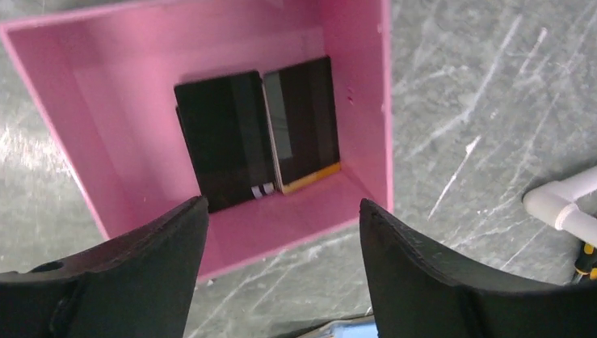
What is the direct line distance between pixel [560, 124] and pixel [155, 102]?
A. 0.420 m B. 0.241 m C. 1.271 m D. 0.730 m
A.
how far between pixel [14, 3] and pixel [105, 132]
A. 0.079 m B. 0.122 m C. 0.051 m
A.
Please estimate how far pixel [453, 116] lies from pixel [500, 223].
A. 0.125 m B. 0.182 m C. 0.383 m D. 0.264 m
B.
